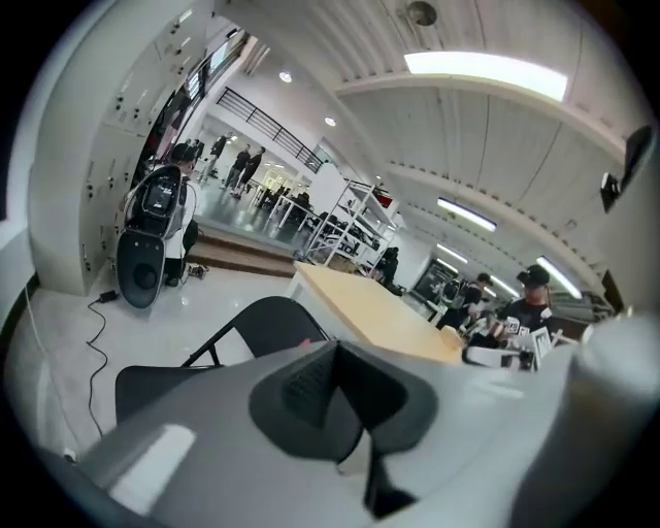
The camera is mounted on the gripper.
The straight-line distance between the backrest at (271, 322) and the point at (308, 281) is 29.8 centimetres.
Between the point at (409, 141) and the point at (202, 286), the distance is 334.5 centimetres.
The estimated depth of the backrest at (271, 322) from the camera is 38.6 centimetres.
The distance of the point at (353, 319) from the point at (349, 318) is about 2.1 centimetres.
